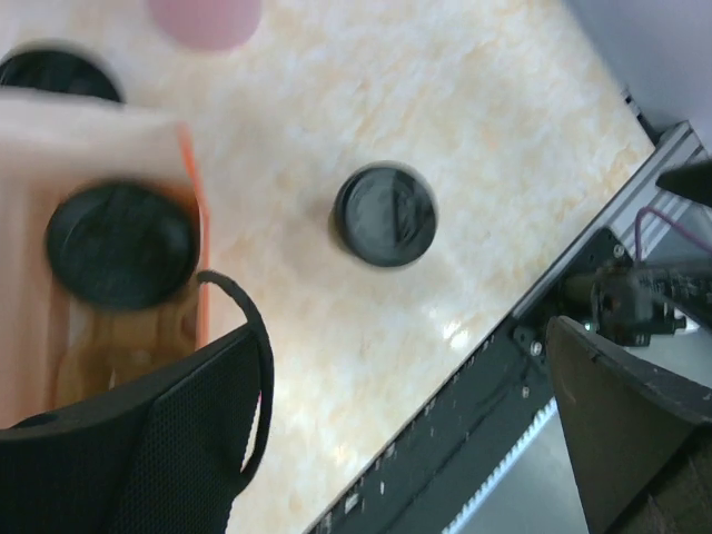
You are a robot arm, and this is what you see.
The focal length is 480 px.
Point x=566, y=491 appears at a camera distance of fifty-seven centimetres.
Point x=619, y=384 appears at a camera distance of nine centimetres.
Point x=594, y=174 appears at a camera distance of fifty-nine centimetres.
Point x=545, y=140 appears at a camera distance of fifty-eight centimetres.
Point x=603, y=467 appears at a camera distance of ten centimetres.
